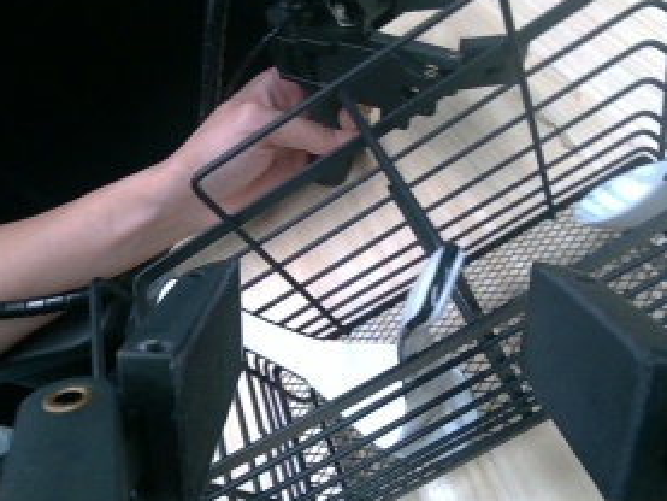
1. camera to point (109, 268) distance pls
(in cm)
Approx. 32.8 centimeters
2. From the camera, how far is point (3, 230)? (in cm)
Approx. 33.1 centimeters
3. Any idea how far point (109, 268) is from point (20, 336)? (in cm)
Approx. 7.8 centimeters
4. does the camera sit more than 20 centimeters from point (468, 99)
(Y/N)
Y
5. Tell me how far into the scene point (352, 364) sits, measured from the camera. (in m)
Approx. 0.207 meters
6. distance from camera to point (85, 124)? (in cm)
Approx. 106.6 centimeters
